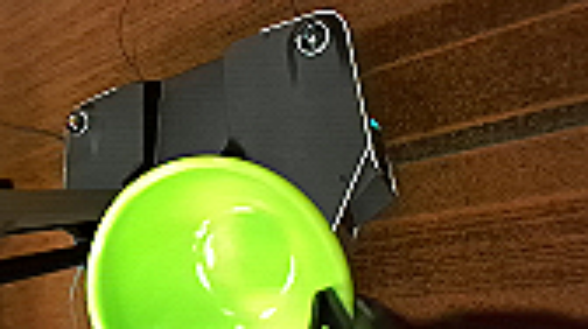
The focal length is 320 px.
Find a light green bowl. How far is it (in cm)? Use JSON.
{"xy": [218, 253], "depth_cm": 16.3}
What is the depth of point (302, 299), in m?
0.160
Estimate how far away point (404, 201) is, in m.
0.697
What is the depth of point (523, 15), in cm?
65.8
